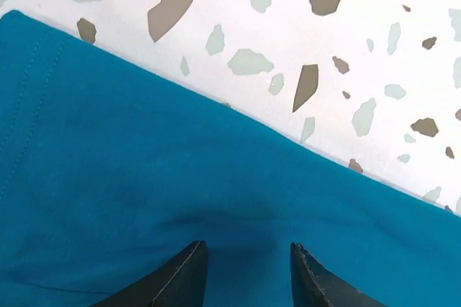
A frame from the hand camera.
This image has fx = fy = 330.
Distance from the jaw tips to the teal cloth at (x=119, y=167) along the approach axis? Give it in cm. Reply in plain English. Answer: For the fingertips to be even with the teal cloth, the arm must advance 2.7 centimetres.
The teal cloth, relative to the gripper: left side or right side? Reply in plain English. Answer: To bring the tool in line with the teal cloth, nudge it left.
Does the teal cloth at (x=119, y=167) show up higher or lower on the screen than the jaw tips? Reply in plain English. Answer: The teal cloth at (x=119, y=167) is higher in the shot.
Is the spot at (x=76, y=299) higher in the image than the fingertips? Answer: No.
